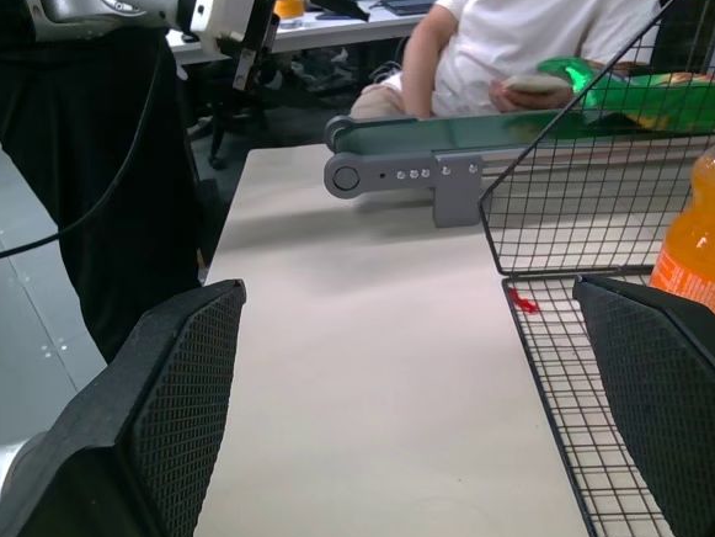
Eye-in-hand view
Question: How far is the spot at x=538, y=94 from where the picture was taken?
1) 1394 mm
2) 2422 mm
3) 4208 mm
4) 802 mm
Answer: 4

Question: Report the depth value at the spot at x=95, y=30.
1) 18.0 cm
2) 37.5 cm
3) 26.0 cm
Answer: 2

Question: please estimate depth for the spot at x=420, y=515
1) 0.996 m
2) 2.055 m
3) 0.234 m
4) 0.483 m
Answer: 3

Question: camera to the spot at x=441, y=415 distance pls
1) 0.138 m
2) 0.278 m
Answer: 2

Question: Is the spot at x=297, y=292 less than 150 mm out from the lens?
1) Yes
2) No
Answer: 2

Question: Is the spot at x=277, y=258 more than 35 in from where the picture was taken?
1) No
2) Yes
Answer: 1

